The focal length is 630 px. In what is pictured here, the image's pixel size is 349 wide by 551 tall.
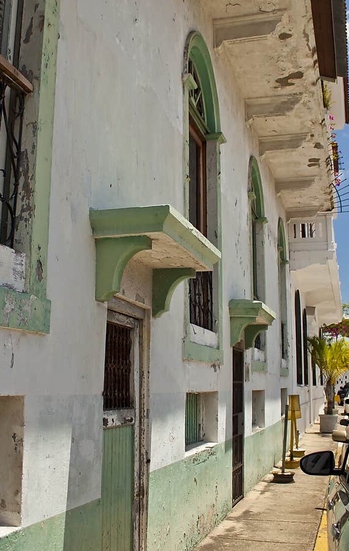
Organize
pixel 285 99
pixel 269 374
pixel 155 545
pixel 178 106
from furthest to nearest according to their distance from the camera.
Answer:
pixel 269 374 > pixel 285 99 > pixel 178 106 > pixel 155 545

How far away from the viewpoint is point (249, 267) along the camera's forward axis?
35.5 feet

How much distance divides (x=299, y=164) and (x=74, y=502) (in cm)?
1080

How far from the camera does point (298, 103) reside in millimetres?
10802

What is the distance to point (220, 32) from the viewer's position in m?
8.62

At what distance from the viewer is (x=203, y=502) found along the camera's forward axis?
7162 millimetres

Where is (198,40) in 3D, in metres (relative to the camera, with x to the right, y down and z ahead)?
(0.28, -2.80, 7.51)

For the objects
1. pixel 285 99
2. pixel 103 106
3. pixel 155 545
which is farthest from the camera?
pixel 285 99

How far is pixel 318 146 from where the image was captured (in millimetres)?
12669

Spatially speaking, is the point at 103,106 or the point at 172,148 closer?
the point at 103,106

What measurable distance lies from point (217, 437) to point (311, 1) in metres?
7.03

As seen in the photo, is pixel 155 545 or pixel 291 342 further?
pixel 291 342

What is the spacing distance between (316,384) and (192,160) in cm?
2384

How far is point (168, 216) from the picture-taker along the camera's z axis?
4062 millimetres

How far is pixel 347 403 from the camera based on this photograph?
64.1 ft

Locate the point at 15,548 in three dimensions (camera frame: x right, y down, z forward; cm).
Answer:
(-79, 137, 318)

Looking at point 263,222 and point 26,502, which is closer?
point 26,502

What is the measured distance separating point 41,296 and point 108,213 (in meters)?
0.93

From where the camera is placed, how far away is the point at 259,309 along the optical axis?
887cm

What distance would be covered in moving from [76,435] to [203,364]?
348 centimetres

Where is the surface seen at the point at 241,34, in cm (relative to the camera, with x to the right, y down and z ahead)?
(90, -326, 854)

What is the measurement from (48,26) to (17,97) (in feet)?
1.63

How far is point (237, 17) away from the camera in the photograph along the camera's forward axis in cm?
844
